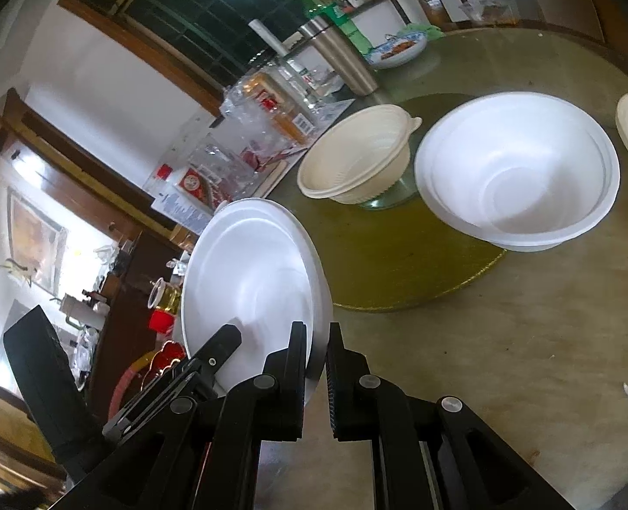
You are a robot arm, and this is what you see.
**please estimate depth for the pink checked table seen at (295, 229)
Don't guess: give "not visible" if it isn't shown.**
not visible

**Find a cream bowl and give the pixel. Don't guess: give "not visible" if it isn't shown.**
(356, 157)

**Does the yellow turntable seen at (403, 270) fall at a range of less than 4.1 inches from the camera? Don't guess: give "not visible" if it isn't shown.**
no

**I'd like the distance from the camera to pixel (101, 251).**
roughly 45.0 inches

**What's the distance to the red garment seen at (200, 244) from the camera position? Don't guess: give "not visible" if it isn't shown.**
not visible

